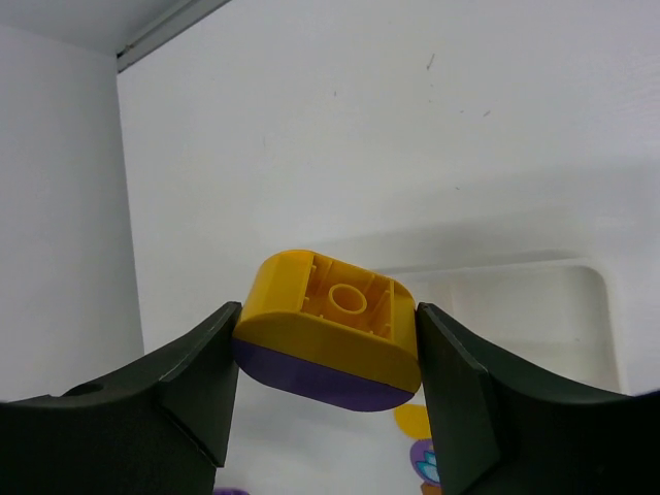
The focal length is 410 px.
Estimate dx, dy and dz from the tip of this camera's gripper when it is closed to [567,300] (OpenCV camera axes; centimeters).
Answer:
(16.7, 1.3, 13.9)

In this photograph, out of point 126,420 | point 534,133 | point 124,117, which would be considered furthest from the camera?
point 124,117

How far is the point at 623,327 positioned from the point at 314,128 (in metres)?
0.318

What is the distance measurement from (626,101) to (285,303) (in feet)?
0.888

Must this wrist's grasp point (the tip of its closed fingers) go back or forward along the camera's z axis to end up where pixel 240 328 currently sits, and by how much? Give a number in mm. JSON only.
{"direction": "back", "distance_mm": 27}

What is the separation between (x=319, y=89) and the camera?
0.412 metres

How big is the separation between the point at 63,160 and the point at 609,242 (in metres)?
0.777

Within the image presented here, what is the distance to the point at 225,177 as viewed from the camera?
513 mm

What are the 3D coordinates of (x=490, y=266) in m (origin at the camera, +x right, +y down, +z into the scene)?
(0.121, 0.011, 0.319)

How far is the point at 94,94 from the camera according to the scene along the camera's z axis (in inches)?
28.15

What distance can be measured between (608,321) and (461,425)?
0.777 ft

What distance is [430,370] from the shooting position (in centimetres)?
12.5

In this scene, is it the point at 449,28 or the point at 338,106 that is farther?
the point at 338,106

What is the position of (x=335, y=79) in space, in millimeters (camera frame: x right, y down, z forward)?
(-2, -170, 398)

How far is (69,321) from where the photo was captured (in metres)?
0.680

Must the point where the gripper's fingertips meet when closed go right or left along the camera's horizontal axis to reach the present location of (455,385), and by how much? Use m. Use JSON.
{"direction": "right", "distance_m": 0.032}

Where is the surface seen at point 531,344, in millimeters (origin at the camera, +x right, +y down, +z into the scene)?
(147, 70, 305)

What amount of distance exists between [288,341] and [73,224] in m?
0.720

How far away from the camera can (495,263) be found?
318 mm

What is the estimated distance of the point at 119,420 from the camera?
0.061m

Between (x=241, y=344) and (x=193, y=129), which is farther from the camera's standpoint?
(x=193, y=129)

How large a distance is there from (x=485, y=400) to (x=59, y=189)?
781mm

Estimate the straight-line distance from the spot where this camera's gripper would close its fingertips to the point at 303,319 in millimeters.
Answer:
33

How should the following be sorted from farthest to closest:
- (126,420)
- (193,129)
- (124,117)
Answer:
(124,117), (193,129), (126,420)

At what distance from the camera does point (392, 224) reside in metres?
0.372

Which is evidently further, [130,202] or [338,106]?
[130,202]

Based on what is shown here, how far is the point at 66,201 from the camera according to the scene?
679mm
